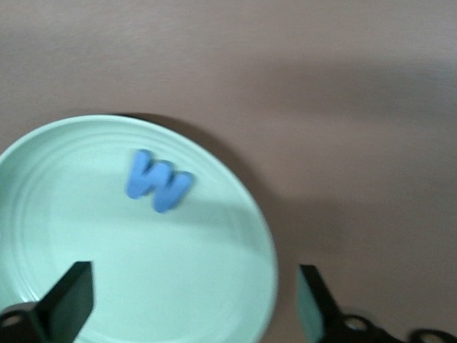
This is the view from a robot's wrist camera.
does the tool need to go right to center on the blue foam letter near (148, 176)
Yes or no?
No
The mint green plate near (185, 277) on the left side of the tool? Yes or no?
Yes
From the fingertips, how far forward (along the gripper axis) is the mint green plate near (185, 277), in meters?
Around 0.076 m to go.
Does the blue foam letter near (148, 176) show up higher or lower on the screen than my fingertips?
In the picture, the blue foam letter near (148, 176) appears higher than the fingertips.
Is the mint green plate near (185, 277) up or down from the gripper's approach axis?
Move down.
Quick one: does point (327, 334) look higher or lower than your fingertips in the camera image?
Point (327, 334) is lower in the camera image.
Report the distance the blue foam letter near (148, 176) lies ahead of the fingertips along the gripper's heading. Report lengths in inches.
Roughly 2.5 in ahead of the tips.
